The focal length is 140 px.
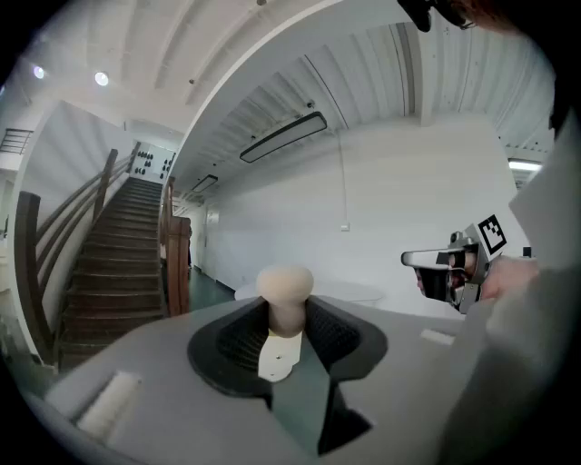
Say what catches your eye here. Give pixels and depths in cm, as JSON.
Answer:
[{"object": "knob", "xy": [285, 286], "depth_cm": 10.0}]

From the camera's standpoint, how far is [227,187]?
321.0cm

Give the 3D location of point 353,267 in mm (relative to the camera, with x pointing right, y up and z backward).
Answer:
(692, -394, -1343)

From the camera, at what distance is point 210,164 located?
7.986ft

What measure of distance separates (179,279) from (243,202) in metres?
1.989

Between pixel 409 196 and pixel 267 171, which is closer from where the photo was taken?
pixel 409 196

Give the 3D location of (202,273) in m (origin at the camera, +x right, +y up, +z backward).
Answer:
(-2.620, -1.338, -3.712)

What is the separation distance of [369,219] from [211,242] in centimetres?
364.5

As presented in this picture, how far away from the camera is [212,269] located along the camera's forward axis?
328.7 cm

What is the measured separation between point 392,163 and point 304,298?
1693mm

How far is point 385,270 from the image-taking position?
45.15 inches

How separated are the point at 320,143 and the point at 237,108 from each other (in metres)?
1.178

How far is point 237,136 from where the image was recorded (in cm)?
172.4

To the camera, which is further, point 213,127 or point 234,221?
point 234,221

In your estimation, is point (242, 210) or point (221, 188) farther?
point (221, 188)

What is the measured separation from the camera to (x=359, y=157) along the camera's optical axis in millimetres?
1387

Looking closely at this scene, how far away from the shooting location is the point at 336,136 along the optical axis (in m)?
1.579

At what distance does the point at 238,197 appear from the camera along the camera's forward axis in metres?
2.809
